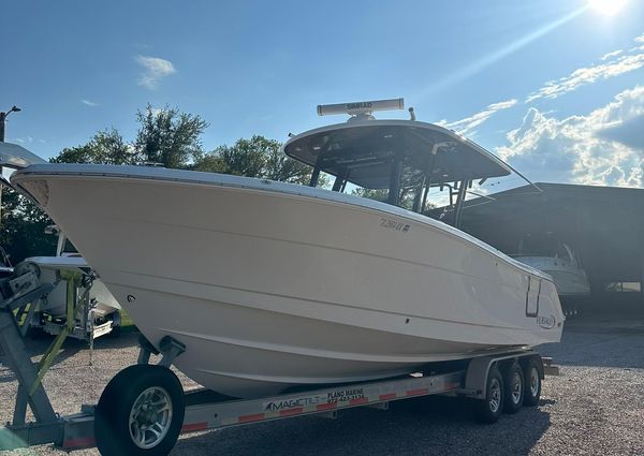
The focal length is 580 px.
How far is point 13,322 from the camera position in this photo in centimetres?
385

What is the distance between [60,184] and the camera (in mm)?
3773

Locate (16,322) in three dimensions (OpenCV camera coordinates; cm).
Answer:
(-207, 64, 390)

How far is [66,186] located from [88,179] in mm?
181

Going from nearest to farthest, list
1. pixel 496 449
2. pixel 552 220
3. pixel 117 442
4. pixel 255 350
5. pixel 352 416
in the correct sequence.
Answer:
pixel 117 442
pixel 255 350
pixel 496 449
pixel 352 416
pixel 552 220

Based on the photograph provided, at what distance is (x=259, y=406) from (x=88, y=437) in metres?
1.29

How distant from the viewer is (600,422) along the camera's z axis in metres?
6.23

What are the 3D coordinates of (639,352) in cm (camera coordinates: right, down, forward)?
(658, 258, 1193)

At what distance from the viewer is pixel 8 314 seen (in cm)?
384

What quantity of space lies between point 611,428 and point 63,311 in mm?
9228

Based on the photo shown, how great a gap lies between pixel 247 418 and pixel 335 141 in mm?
3062

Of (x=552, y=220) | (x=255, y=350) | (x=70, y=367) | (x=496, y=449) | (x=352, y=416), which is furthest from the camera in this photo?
(x=552, y=220)

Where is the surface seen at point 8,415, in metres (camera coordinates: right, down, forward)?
(-3.28, 1.96, 6.00)

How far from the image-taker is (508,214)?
13797 millimetres

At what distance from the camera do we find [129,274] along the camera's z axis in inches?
162

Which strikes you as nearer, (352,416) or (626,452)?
(626,452)

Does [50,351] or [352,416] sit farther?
[352,416]

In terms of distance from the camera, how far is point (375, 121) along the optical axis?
18.6 feet

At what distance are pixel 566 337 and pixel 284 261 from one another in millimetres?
13032

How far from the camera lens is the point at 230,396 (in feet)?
15.8

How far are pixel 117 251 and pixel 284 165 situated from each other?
857 centimetres

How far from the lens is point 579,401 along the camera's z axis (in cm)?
735
